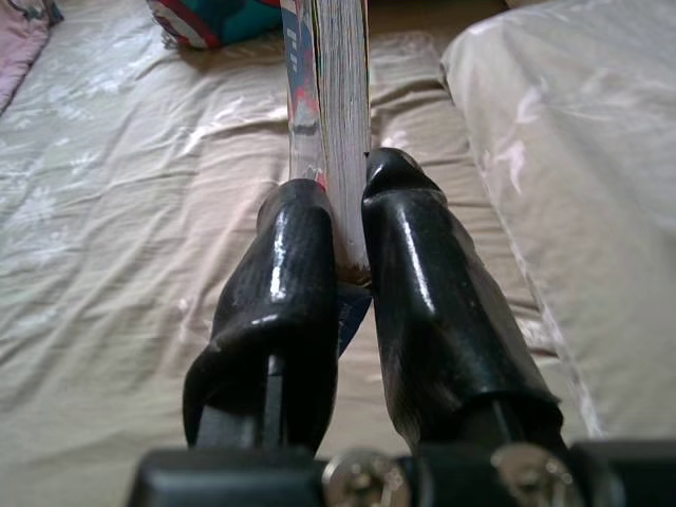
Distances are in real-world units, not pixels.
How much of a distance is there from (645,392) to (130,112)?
0.846 meters

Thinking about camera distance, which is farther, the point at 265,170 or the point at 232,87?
the point at 232,87

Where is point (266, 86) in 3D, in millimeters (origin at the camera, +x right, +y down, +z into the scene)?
(-120, -295, 754)

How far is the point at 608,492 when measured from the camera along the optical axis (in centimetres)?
4.9

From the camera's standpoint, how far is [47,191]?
67.8cm

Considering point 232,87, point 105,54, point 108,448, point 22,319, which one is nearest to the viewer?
point 108,448

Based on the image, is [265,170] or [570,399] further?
[265,170]

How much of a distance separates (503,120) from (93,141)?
0.677 meters

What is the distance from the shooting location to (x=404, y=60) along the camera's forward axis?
715mm

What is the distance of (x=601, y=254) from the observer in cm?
33.5

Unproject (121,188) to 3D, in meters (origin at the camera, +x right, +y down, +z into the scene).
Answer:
(-0.327, -0.095, 0.650)

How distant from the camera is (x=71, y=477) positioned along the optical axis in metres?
0.396

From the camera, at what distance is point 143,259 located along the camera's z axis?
0.551 meters

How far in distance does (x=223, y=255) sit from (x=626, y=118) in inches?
18.15

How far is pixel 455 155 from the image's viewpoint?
572mm

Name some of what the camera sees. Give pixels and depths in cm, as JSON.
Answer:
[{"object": "book", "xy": [338, 127], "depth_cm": 8.5}, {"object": "creased sheet", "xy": [137, 211], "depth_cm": 61.2}]

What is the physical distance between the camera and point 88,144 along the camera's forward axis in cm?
73.9

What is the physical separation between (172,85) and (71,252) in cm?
39.7
